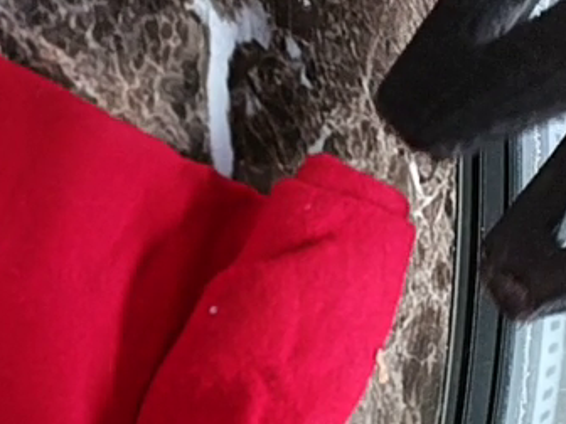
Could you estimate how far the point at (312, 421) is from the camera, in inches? 3.2 inches.
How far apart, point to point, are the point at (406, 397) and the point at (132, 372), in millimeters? 97 millimeters.
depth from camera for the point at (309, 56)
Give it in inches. 5.0 inches.
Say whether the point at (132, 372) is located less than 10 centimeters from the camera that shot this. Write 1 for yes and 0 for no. 1
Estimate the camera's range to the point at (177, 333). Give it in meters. 0.089 meters.
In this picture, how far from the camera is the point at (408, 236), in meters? 0.095 meters.
